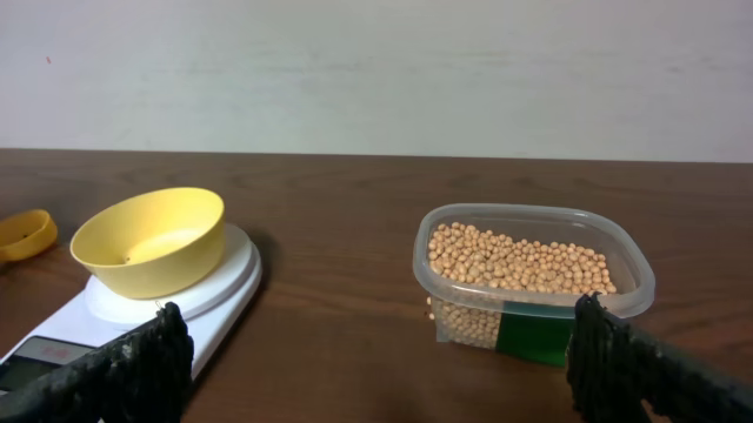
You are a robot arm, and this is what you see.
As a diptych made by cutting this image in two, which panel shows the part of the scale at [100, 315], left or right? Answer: left
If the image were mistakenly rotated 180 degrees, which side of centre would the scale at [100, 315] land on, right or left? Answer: right
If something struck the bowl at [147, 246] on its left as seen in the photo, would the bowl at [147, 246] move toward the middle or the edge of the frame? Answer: the middle
